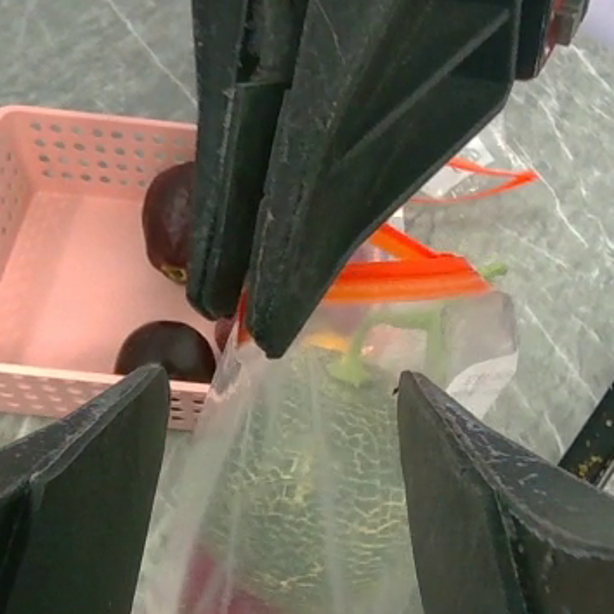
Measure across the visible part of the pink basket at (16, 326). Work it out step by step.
Real span ≈ 21.5 cm
Edge pixels: (40, 415), (71, 113)
Span in pixels = √((71 - 40)² + (415 - 113)²) = 304 px
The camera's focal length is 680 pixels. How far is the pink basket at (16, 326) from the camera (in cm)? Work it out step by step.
Depth = focal length · real span / span in pixels = 680 · 21.5 / 304 = 48.1 cm
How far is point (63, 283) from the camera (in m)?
0.500
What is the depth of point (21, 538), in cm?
7.7
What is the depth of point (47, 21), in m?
0.665
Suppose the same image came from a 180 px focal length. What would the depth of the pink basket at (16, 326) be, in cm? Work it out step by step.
Depth = focal length · real span / span in pixels = 180 · 21.5 / 304 = 12.7 cm
